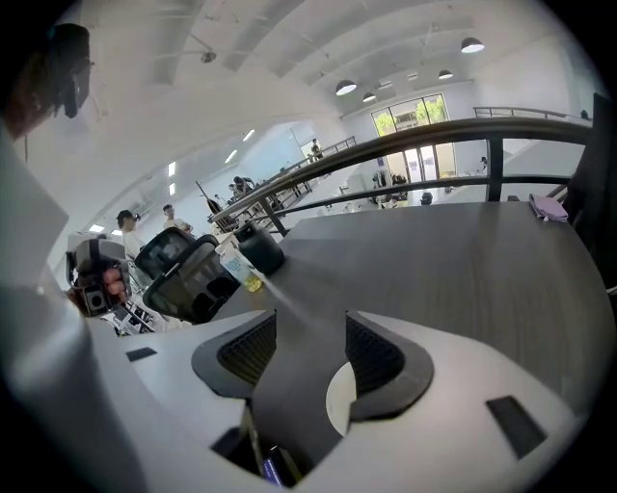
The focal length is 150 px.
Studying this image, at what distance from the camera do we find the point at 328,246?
525 millimetres

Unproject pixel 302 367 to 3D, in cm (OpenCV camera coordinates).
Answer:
(-1.7, 25.8, 25.0)

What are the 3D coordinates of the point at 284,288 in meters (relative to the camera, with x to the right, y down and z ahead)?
(-0.083, 0.146, 0.459)

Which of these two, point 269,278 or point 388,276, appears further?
point 269,278

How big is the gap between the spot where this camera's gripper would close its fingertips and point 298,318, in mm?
283

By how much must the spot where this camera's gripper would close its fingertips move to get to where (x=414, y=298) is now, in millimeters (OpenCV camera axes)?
(219, 61, 146)

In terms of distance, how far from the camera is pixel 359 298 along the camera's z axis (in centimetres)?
31.7

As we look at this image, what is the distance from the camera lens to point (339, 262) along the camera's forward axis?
436 millimetres

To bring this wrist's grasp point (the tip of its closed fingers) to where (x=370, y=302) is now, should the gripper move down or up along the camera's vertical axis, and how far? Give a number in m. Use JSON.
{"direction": "down", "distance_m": 0.078}

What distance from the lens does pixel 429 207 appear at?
0.414 metres

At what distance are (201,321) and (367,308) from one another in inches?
37.25

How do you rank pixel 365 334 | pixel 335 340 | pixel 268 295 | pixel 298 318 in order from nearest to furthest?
pixel 365 334 → pixel 335 340 → pixel 298 318 → pixel 268 295

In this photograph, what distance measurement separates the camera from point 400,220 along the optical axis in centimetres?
44.3

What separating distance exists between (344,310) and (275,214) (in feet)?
3.118

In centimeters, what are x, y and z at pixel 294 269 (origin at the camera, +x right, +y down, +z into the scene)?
(-5.7, 9.1, 51.3)

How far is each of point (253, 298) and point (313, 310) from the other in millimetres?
255

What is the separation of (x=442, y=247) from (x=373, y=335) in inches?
14.58

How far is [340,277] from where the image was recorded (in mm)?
390

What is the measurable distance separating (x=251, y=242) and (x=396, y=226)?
48.9 cm

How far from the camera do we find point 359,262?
0.400 m

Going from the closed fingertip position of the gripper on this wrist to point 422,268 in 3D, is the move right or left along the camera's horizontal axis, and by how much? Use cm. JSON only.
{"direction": "right", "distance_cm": 26.8}

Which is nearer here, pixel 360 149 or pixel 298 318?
pixel 298 318

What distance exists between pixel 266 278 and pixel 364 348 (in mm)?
509

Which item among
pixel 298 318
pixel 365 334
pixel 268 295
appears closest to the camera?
pixel 365 334

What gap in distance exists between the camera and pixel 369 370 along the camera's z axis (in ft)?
0.251

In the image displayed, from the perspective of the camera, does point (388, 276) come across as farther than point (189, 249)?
No

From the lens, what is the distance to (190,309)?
0.650m
